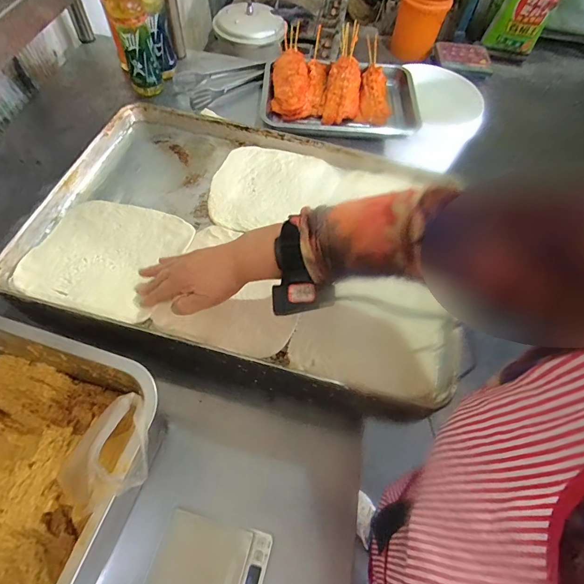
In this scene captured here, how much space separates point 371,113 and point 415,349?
60.4 centimetres

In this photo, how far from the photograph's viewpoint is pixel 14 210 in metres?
0.673

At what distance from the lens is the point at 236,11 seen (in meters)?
1.371

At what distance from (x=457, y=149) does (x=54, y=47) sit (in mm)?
1140

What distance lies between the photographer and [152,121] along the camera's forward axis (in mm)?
671

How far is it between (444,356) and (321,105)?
2.100 ft

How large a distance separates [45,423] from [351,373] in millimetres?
372

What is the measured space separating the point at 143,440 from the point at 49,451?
0.167 metres

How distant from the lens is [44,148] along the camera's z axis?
76.6cm

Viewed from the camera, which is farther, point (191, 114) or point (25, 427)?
point (191, 114)

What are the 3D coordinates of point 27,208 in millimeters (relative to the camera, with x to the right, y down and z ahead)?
(-471, -150, 675)

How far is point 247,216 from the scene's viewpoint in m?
0.578

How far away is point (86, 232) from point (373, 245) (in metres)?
0.414

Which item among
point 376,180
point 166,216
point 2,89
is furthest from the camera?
point 2,89

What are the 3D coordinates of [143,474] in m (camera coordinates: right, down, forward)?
(-0.120, 0.148, 0.307)

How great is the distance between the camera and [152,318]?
48.5 centimetres

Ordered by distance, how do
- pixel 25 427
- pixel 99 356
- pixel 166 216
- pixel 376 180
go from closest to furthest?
1. pixel 99 356
2. pixel 25 427
3. pixel 166 216
4. pixel 376 180

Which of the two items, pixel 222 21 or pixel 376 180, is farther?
pixel 222 21

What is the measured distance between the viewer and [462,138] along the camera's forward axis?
3.507ft

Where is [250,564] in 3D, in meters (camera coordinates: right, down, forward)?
(-0.047, 0.309, 0.429)

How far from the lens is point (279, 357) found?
1.549ft

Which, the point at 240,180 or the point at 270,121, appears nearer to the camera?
the point at 240,180

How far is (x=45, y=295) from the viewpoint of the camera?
488mm
